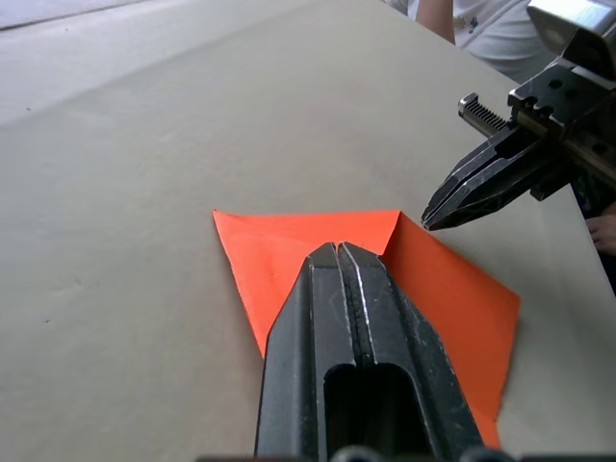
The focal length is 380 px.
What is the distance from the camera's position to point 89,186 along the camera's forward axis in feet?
0.523

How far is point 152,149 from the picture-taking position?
18.9 centimetres

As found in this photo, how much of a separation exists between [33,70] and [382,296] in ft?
0.727

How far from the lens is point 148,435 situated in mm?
107

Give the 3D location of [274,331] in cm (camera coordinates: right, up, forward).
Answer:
(-0.6, -1.8, 6.7)

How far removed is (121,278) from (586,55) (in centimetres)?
21.6

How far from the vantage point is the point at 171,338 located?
128 millimetres

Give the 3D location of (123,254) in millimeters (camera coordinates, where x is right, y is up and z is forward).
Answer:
(-69, -10, 143)

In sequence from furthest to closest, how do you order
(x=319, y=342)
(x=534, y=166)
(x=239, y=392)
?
(x=534, y=166)
(x=239, y=392)
(x=319, y=342)

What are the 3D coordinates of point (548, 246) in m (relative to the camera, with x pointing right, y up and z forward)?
(0.177, -0.013, 0.276)

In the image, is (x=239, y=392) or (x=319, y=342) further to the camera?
(x=239, y=392)

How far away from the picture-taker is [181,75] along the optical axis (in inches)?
9.52

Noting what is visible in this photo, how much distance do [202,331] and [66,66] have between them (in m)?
0.175

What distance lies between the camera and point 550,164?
18.5 cm

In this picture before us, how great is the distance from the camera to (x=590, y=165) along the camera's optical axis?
0.174m

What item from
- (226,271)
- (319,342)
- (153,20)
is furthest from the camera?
(153,20)

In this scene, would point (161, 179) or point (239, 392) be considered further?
point (161, 179)

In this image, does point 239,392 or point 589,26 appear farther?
point 589,26

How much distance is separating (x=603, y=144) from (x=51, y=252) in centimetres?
23.4

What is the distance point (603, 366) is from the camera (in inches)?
8.35

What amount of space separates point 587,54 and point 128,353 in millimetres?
221

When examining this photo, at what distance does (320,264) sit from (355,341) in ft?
0.063

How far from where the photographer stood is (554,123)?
17.1 centimetres
